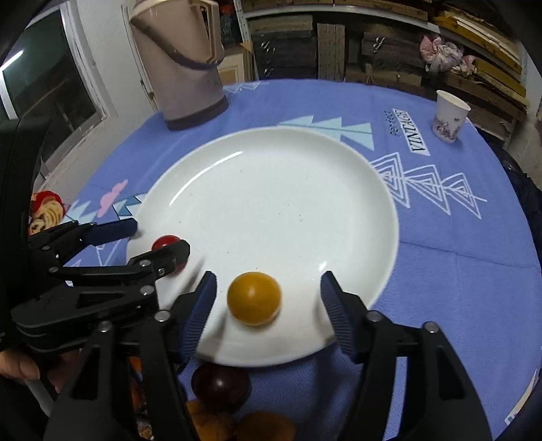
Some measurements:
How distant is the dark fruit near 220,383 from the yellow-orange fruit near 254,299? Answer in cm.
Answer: around 6.2 cm
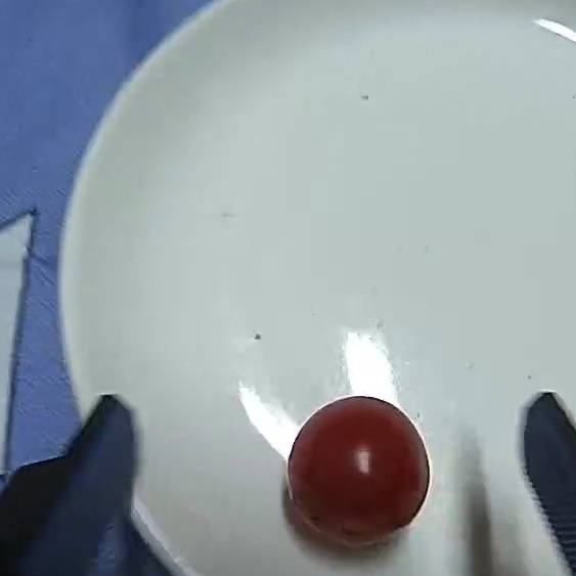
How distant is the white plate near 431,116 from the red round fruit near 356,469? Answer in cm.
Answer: around 13.3 cm
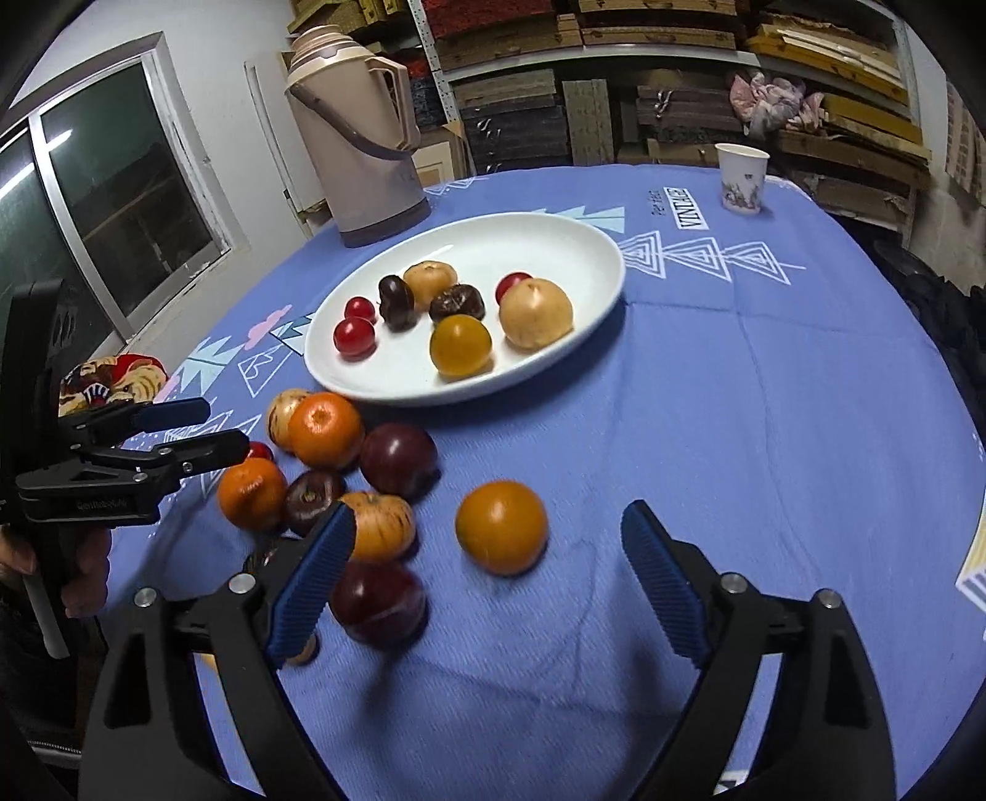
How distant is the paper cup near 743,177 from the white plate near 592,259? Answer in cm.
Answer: around 27.2 cm
